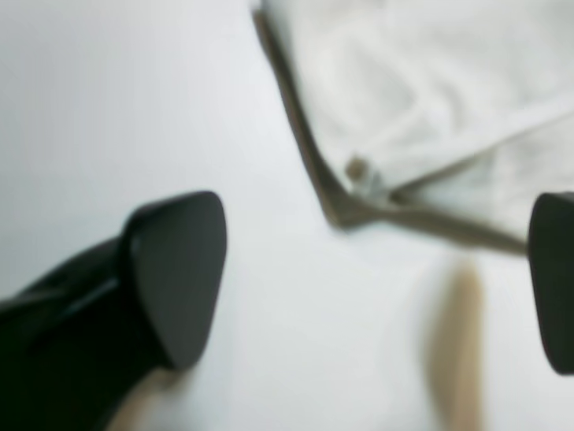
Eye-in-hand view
| the spot at column 352, row 96–the spot at column 255, row 333 distance (cm) | 8.0 |
| direct distance the spot at column 419, row 265–the spot at column 401, row 157 (cm) | 3.5 |
| the spot at column 401, row 157 distance to camera (cm) | 13.2 |
| the spot at column 246, row 395–the spot at column 413, row 170 distance (cm) | 8.4 |
| sensor-to-spot at column 419, row 265 distance (cm) | 13.0 |
| distance camera to the spot at column 413, row 170 (cm) | 12.9 |
